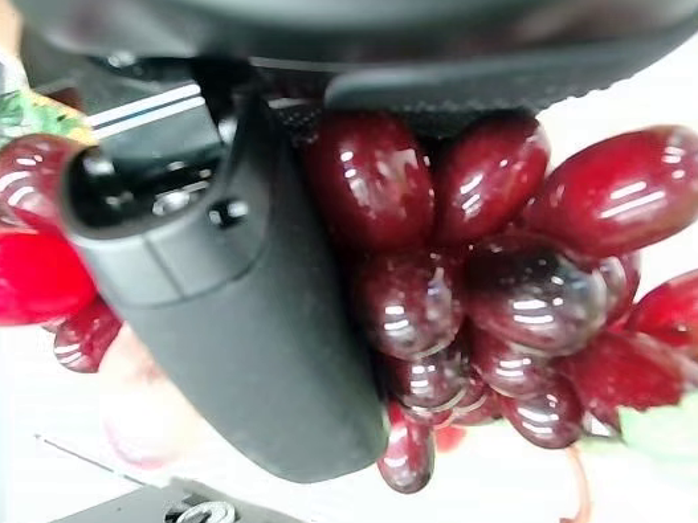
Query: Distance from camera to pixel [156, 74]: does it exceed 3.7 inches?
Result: no
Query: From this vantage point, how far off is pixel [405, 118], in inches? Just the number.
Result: 2.7
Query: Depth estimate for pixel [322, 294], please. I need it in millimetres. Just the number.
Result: 66
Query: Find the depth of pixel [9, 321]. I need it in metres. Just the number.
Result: 0.091
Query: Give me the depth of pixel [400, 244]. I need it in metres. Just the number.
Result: 0.071
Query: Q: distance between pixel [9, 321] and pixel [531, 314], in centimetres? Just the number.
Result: 11.1
